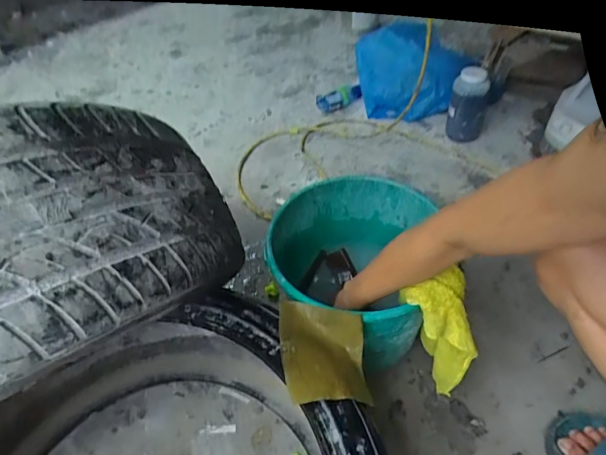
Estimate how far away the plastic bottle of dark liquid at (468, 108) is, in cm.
112.9
